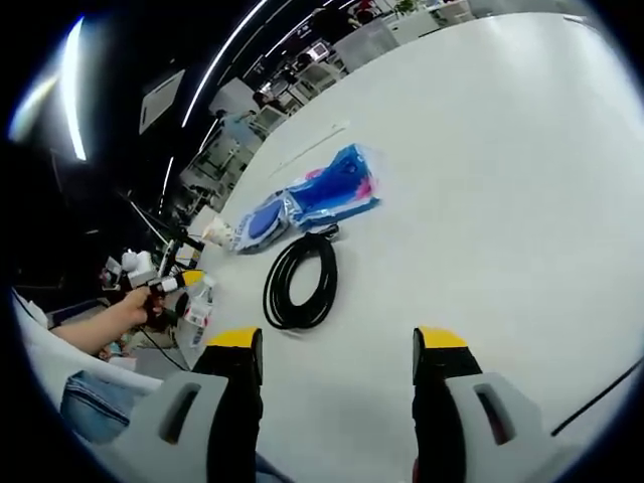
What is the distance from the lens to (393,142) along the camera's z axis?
0.26 meters

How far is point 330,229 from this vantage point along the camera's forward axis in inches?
9.07

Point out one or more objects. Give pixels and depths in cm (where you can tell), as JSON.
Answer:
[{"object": "cable", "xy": [299, 283]}, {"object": "cup", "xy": [216, 233], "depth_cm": 43.4}, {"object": "bottle", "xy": [198, 302], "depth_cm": 38.0}, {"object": "bag", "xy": [307, 202], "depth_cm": 29.2}]

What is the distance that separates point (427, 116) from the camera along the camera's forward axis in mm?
237

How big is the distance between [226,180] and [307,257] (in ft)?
16.50

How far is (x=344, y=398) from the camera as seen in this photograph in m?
0.13

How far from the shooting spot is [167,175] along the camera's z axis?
4.13m

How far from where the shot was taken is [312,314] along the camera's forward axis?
7.51 inches

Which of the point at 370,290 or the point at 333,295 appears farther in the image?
the point at 333,295

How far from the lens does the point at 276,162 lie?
24.30 inches

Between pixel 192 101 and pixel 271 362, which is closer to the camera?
pixel 271 362

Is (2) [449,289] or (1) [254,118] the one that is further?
(1) [254,118]

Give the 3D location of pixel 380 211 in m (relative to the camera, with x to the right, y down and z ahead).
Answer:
(0.049, -0.025, 0.211)

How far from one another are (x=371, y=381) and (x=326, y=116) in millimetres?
609

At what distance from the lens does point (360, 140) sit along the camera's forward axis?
32.1 centimetres

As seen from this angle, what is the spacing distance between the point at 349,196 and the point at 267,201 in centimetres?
23.5

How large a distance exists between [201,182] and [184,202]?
718 mm

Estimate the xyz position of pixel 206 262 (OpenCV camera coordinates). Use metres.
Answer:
(-0.443, 0.092, 0.650)
